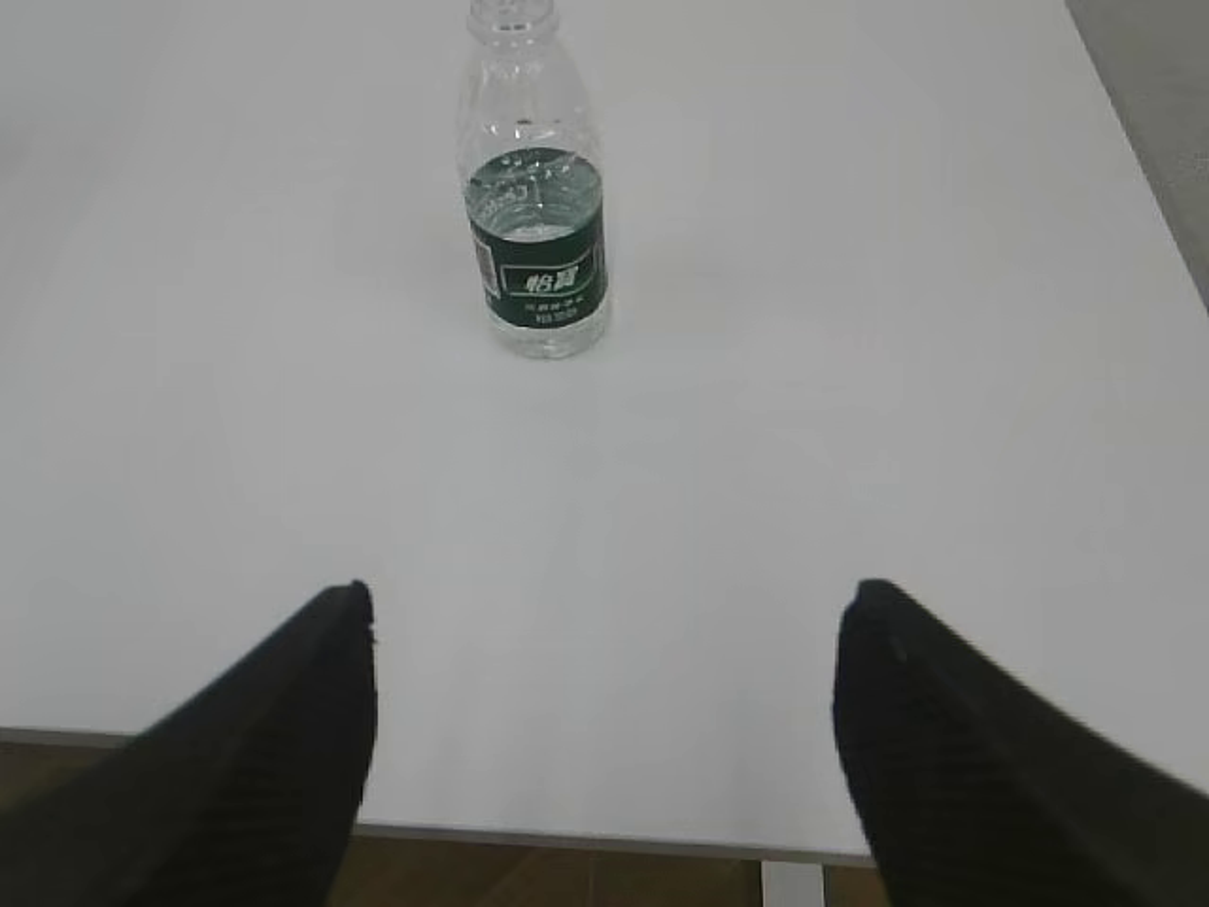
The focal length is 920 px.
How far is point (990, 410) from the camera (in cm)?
42.2
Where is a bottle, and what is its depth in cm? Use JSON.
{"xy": [533, 189], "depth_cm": 37.0}
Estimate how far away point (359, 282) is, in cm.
47.4
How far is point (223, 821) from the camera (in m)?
0.076
